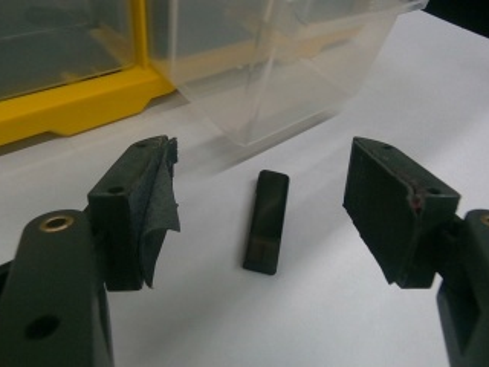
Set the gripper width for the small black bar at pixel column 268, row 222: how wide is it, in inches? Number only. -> 0.7
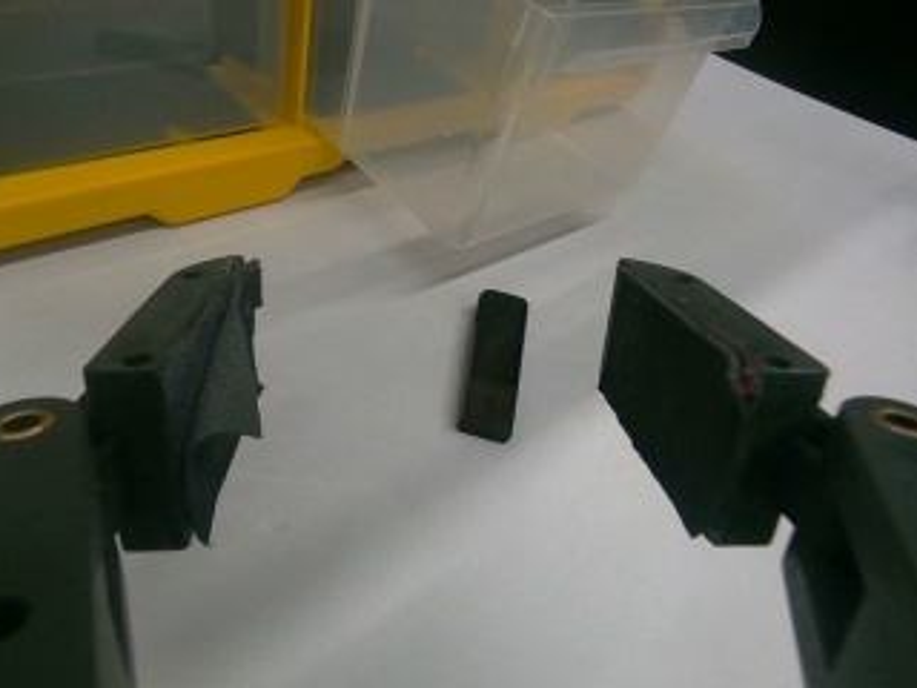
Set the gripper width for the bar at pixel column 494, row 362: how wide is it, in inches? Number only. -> 0.7
